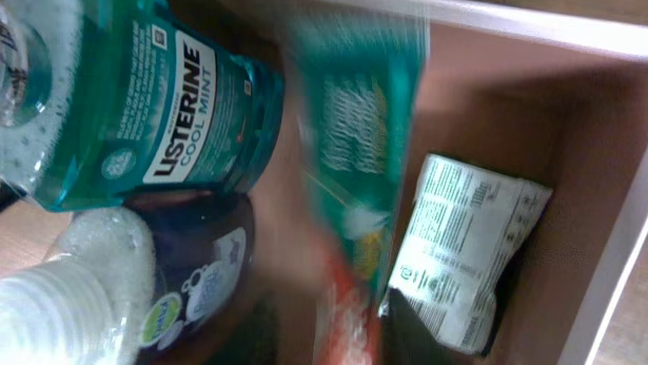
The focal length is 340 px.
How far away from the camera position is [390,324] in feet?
0.259

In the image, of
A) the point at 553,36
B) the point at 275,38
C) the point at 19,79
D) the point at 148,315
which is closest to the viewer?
the point at 19,79

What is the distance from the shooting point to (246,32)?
193 millimetres

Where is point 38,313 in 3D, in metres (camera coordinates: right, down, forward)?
(-0.090, 0.041, 0.105)

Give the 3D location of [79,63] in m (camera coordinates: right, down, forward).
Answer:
(-0.065, -0.032, 0.089)

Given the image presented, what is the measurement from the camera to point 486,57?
0.130m

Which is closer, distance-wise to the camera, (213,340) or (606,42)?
(606,42)

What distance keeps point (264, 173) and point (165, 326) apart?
0.338ft

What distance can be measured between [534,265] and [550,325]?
37 mm

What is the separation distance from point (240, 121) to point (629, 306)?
0.693ft

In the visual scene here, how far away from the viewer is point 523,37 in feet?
0.346

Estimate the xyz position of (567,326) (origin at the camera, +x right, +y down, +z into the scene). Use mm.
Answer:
(75, 44, 105)

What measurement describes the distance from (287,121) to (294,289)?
10.5cm

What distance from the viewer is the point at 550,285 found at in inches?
4.96

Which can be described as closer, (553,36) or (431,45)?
(553,36)

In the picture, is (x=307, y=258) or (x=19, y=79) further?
(x=307, y=258)

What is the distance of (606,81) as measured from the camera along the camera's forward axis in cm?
11.9

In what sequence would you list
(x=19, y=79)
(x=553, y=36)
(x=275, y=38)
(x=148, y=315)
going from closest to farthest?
(x=19, y=79), (x=553, y=36), (x=148, y=315), (x=275, y=38)

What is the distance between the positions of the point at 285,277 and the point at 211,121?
11.4 cm

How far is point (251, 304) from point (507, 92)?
0.194m

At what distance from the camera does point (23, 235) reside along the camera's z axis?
0.286 meters

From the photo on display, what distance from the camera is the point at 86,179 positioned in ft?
0.342

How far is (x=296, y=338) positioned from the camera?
0.215 m
